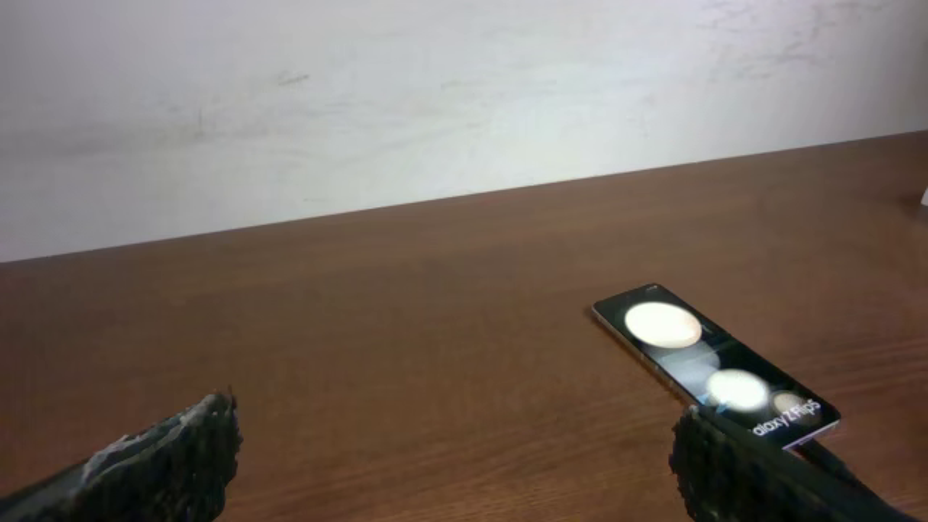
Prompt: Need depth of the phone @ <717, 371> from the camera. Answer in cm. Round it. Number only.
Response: 32

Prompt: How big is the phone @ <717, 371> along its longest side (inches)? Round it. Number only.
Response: 7

